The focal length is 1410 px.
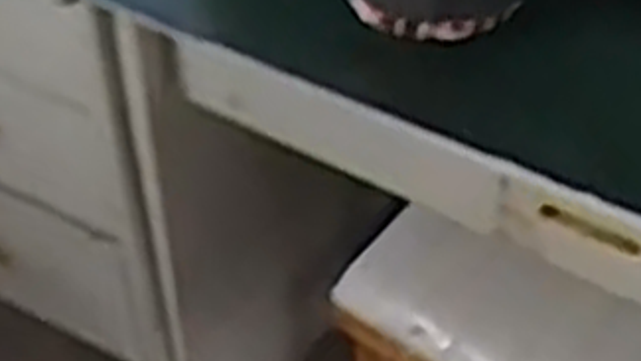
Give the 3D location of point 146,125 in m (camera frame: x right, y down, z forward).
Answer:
(-0.150, -0.049, 1.244)

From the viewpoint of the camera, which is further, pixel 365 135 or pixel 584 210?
pixel 365 135

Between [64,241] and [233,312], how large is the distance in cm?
21.2

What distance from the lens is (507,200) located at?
3.476ft

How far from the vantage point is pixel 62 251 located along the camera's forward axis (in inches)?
57.21

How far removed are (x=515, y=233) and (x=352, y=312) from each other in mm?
196

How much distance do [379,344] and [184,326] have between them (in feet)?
1.164

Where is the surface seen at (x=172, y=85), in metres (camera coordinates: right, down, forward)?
(-0.123, -0.079, 1.188)

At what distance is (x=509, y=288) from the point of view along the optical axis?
1.239 metres

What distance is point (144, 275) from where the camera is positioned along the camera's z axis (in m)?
1.407

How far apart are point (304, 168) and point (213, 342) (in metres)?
0.247

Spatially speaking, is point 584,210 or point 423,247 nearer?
point 584,210

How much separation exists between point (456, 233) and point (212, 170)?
24.3cm

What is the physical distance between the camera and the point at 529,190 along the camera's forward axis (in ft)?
3.428

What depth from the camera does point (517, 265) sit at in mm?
1240

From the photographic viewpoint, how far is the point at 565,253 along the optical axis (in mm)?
1074

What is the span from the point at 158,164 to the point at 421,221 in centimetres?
23.9

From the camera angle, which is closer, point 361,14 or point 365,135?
point 361,14

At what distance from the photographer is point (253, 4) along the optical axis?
3.589 feet

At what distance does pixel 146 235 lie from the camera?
54.15 inches

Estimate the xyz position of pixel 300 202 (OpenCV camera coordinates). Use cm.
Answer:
(-2.0, 2.2, 148.9)
